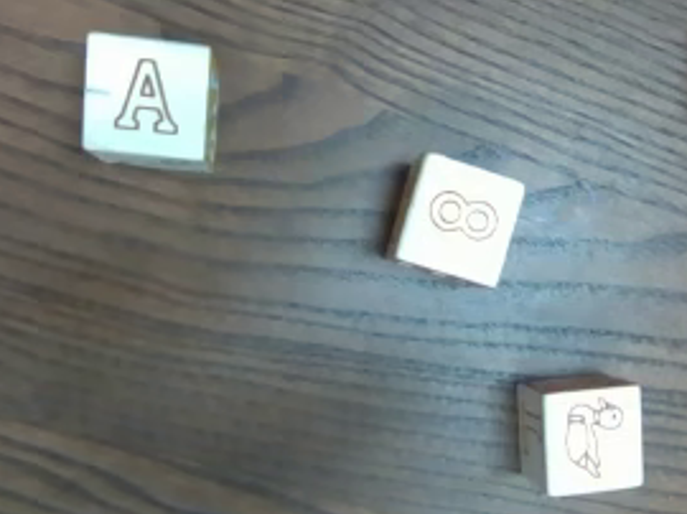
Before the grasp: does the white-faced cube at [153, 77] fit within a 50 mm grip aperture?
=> Yep.
